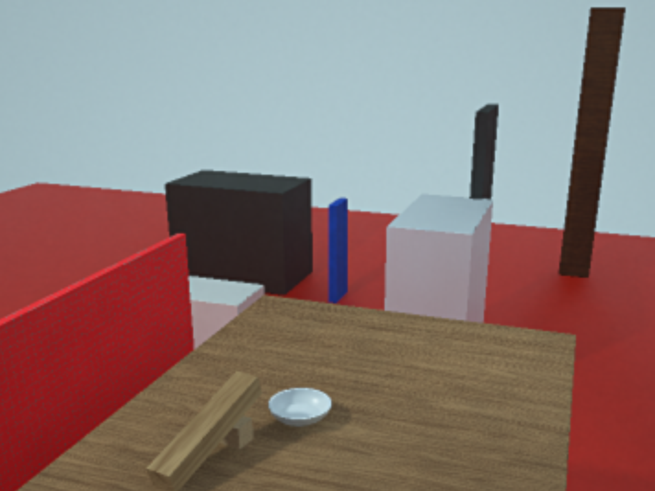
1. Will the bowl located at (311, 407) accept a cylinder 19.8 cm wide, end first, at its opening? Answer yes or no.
No
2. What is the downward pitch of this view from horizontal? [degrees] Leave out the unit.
17
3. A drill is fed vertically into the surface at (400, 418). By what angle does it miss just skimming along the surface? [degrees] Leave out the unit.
90
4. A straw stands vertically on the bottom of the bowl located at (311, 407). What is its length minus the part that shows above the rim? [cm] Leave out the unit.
2.1
